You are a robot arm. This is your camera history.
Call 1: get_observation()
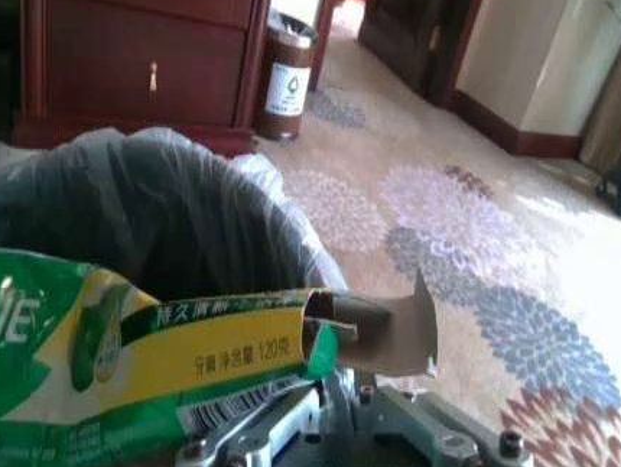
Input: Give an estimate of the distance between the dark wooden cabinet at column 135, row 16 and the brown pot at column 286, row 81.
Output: 0.50 m
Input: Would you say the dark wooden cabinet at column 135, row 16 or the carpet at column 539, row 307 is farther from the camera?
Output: the carpet
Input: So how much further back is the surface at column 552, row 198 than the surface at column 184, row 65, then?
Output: 0.79 m
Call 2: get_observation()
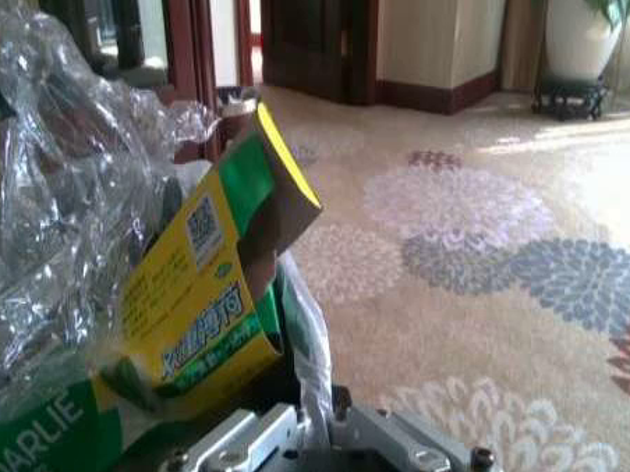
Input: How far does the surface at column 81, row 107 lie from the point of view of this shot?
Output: 0.17 m
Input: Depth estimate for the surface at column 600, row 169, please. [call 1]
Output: 2.52 m
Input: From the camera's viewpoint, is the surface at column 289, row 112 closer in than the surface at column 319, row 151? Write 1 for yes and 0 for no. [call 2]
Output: 0
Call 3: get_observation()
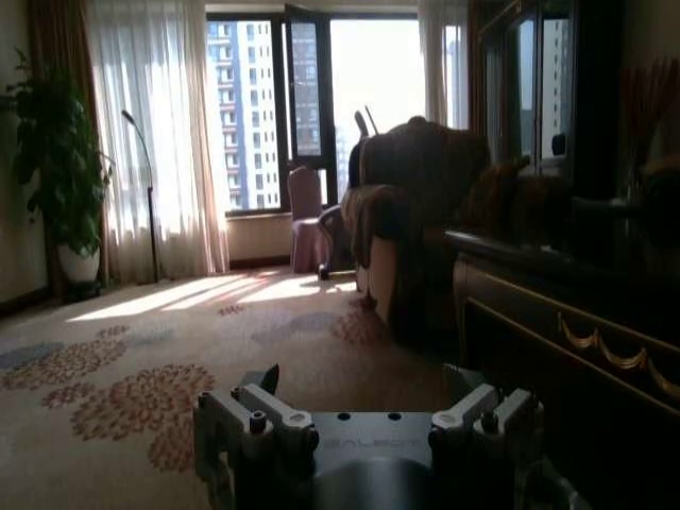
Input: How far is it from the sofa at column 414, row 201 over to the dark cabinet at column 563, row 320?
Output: 1.01 m
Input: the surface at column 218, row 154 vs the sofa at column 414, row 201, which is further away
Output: the surface at column 218, row 154
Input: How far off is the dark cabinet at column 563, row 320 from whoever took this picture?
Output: 0.92 m
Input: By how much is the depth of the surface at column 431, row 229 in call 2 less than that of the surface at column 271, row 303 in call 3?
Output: 1.50 m
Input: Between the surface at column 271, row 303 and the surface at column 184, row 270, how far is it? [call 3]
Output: 1.79 m
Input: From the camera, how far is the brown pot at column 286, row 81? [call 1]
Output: 1.47 m
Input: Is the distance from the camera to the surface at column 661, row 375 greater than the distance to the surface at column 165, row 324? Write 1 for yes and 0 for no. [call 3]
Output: 0
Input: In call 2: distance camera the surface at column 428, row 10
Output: 2.25 m
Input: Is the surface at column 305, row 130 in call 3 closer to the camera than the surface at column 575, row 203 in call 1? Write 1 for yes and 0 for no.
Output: 0
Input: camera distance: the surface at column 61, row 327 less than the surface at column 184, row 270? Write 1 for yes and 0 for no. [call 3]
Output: 1
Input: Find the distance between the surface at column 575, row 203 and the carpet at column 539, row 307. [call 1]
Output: 0.97 m
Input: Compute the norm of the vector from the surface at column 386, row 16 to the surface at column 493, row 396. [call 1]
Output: 2.19 m
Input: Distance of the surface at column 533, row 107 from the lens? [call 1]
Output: 2.27 m
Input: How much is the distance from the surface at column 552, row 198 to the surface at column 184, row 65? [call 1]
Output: 1.59 m
